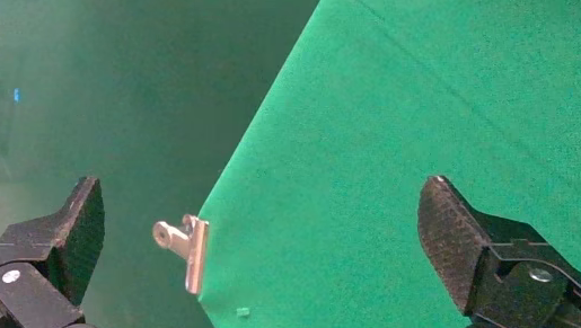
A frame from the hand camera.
Please report the distance between the lens and the metal clip at (187, 251). Report lengths in cm.
Answer: 44.3
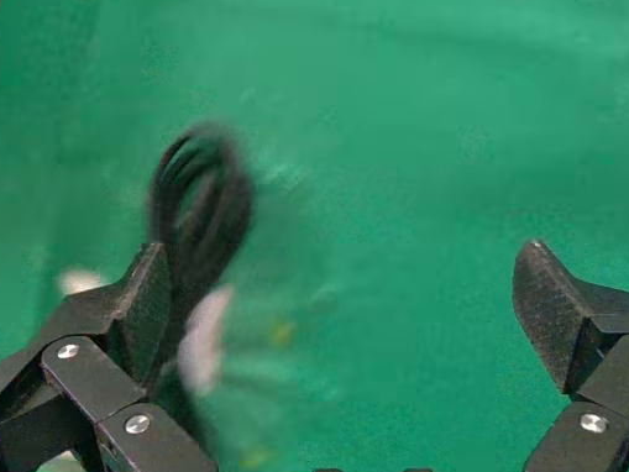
Please report the distance between the lens and the spot at pixel (241, 61). Report lengths in cm.
Answer: 28.2
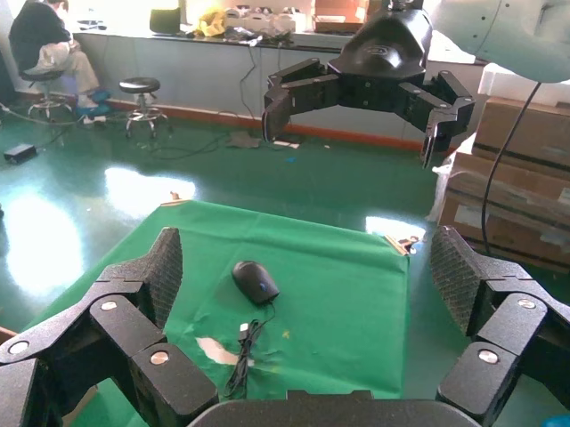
Please report the distance between the lens and the mouse at (253, 281). Report lengths in cm.
Answer: 65.6
